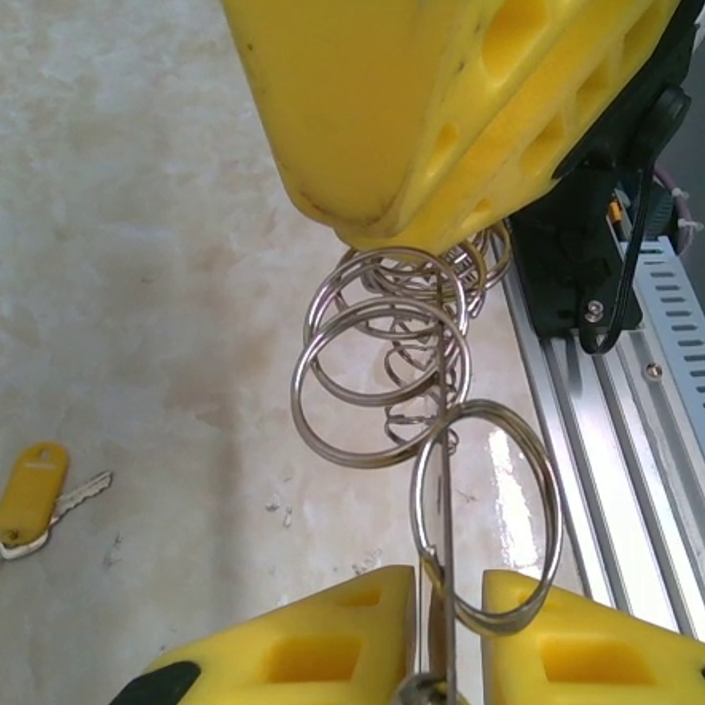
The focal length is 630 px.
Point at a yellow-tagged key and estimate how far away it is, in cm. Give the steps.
Position in the image: (21, 517)
Edge pixels: (12, 547), (49, 442)
Size in pixels = √((49 - 12)² + (547 - 442)²) = 111 px
Real size ≈ 5.0 cm
Distance = focal length · real size / size in pixels = 630 · 5.0 / 111 = 28.4 cm
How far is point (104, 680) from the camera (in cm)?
25.5
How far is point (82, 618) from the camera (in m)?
0.265
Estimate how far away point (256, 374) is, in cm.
33.6
